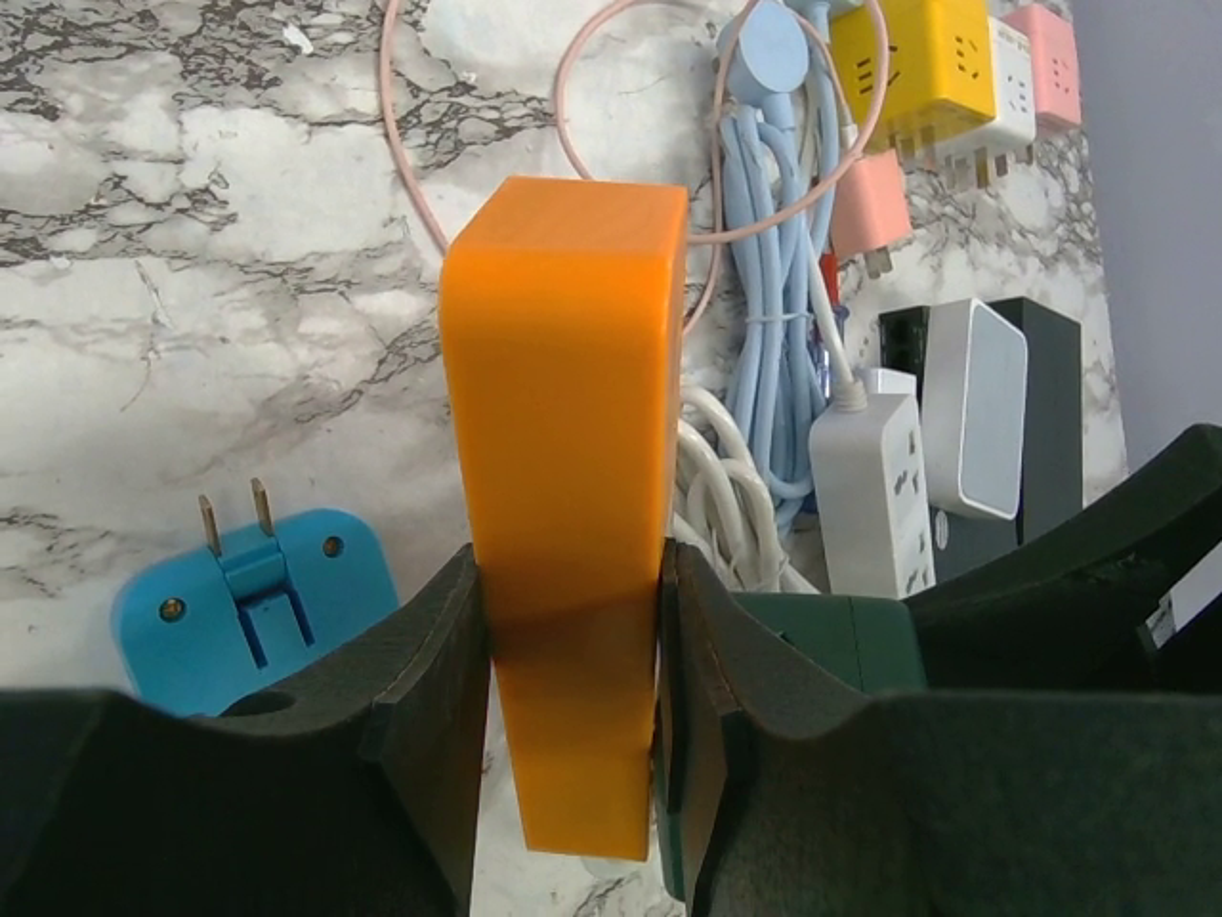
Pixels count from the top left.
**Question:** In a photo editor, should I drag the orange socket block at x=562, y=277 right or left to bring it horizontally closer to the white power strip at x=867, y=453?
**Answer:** right

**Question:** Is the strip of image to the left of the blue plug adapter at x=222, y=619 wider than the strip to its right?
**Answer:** no

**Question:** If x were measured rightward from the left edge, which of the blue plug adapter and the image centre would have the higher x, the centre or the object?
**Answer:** the centre

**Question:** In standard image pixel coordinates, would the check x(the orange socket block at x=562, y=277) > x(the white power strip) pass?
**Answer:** no

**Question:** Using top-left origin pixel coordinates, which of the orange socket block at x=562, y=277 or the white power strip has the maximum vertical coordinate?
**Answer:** the white power strip

